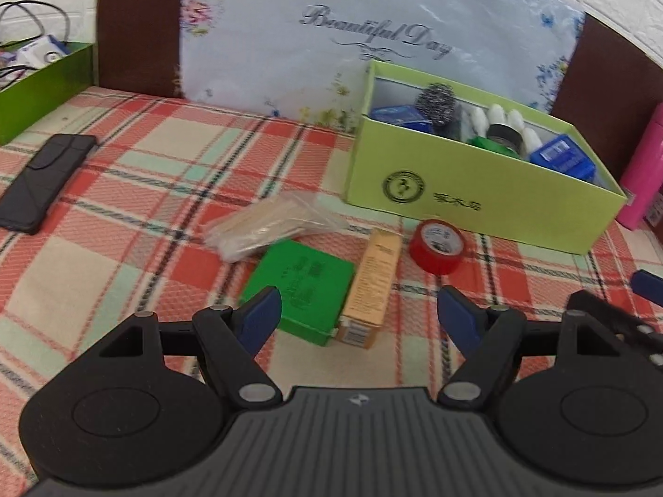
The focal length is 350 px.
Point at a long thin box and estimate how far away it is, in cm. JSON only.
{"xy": [362, 317], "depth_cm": 19.7}
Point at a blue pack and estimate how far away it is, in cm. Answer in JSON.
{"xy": [559, 155], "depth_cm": 31.1}
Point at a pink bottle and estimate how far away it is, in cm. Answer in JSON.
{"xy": [647, 170], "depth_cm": 37.0}
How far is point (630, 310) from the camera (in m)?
0.287
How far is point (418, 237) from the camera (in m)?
0.280
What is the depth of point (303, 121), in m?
0.438
